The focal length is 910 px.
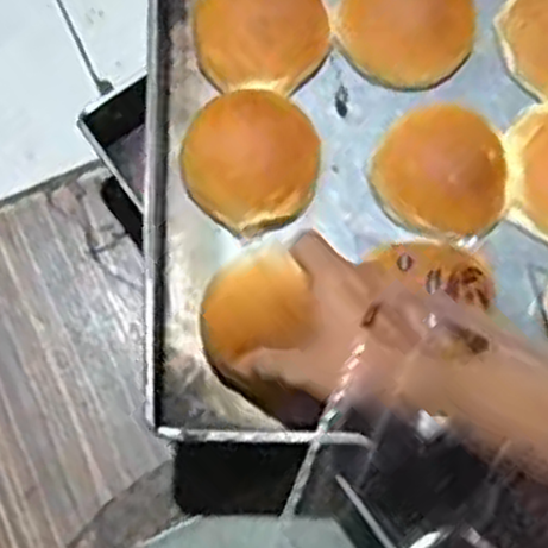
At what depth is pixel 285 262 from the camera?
58.8 cm

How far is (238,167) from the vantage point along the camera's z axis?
0.661m

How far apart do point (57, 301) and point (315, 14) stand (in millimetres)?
338

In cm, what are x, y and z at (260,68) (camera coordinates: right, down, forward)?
(-1.0, -15.6, 68.3)

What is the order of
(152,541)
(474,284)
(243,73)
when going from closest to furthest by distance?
(474,284)
(243,73)
(152,541)

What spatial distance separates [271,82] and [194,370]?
229 mm

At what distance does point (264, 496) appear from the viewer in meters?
0.795

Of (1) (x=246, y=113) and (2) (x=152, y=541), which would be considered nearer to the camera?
(1) (x=246, y=113)

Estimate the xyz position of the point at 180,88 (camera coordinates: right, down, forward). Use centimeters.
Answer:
(-7.5, -14.7, 71.3)

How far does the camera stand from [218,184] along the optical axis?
0.664m

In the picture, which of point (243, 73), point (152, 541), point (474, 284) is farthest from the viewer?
point (152, 541)

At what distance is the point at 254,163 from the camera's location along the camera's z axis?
0.667 m

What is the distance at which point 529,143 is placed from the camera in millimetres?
705

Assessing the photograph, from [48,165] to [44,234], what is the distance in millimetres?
66

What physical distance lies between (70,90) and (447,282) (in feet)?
1.385

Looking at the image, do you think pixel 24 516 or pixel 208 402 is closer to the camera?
pixel 208 402

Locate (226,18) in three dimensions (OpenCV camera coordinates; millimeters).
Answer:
(-35, -190, 666)

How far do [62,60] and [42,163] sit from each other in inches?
4.24

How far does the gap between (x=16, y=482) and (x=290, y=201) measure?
0.336 metres

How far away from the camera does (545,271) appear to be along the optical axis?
0.697 meters

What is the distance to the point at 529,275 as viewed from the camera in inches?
27.51

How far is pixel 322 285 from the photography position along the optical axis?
0.566 meters
